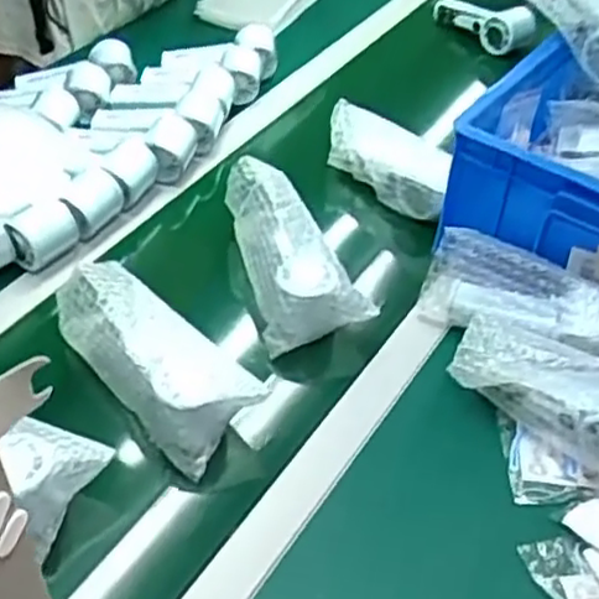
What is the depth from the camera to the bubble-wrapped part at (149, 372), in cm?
72.4
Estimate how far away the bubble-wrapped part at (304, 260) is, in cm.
80.9
